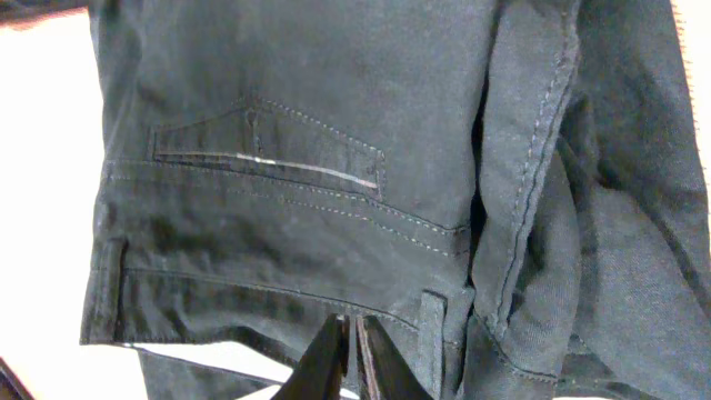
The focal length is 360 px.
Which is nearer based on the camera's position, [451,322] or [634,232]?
[634,232]

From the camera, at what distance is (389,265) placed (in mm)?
162

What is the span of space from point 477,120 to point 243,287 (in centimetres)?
14.1

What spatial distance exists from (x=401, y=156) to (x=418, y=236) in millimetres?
35

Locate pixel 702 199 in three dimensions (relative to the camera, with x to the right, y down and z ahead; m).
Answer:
(0.110, 0.000, 0.113)

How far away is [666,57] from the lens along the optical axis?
0.381 feet

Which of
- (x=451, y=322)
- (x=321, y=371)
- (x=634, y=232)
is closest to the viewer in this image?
(x=321, y=371)

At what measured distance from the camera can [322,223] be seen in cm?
17.6

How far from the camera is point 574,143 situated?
128 millimetres

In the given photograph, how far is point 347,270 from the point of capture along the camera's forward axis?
0.564 ft

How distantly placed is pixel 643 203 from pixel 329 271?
127 mm

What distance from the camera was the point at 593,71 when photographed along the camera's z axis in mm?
127

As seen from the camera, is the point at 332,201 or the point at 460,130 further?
the point at 332,201

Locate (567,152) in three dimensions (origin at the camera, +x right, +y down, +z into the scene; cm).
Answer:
(7.7, -1.6, 12.9)

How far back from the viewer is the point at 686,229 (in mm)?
115

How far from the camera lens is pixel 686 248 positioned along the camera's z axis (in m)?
0.115

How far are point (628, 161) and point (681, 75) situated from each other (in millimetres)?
30

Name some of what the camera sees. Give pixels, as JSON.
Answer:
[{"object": "back pocket", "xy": [268, 150]}]
